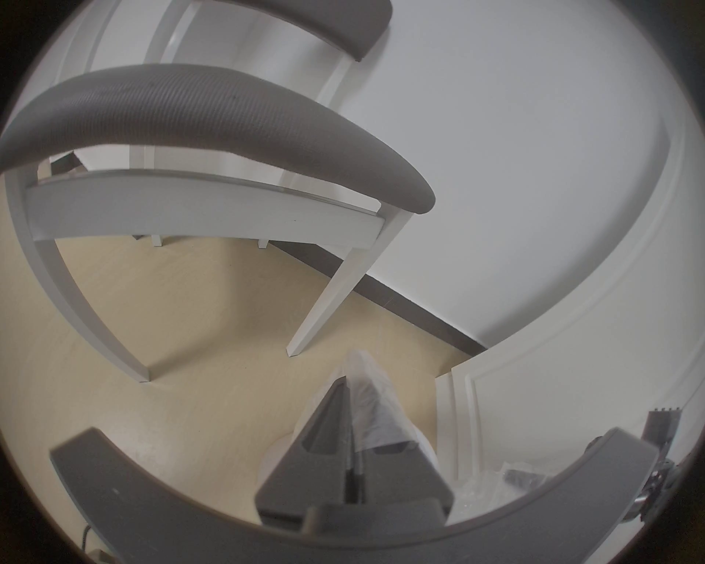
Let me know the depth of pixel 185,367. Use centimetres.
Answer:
28.6 centimetres
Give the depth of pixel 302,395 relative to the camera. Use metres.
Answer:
0.382 metres
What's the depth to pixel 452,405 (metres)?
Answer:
0.484 metres
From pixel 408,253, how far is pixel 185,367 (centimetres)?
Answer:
64.6 centimetres
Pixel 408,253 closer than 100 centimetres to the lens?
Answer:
yep
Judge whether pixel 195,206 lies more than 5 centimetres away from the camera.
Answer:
yep
